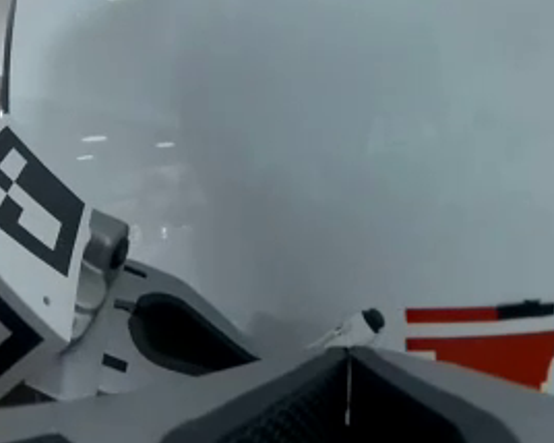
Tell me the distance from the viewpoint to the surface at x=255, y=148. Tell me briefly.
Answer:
From the viewpoint of this photo, the surface at x=255, y=148 is 204mm away.
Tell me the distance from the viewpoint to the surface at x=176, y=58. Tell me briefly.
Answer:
From the viewpoint of this photo, the surface at x=176, y=58 is 219mm away.
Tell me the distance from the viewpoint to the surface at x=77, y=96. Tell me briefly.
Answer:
From the viewpoint of this photo, the surface at x=77, y=96 is 279mm away.
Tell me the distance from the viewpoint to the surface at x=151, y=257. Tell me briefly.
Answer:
From the viewpoint of this photo, the surface at x=151, y=257 is 266mm away.
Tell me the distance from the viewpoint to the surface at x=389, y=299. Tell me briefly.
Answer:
From the viewpoint of this photo, the surface at x=389, y=299 is 185mm away.
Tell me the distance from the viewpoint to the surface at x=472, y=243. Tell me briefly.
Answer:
From the viewpoint of this photo, the surface at x=472, y=243 is 156mm away.
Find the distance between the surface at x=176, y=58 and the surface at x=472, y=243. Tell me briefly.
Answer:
The distance of the surface at x=176, y=58 from the surface at x=472, y=243 is about 241mm.
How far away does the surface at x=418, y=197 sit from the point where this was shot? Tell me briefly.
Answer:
The range from the camera to the surface at x=418, y=197 is 165mm.
